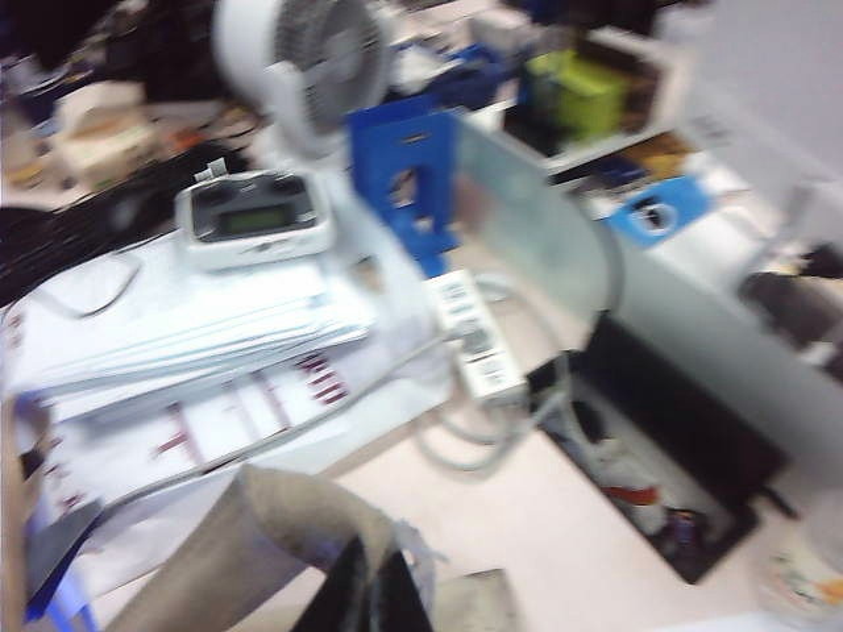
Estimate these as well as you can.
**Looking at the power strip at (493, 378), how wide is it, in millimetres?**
58 mm

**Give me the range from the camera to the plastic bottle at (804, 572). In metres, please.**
0.49 m

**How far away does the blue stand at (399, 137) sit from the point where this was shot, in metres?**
0.74 m

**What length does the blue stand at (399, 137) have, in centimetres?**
21 cm

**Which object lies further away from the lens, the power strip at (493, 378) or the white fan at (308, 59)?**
The white fan

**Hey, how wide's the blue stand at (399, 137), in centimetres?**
13 cm

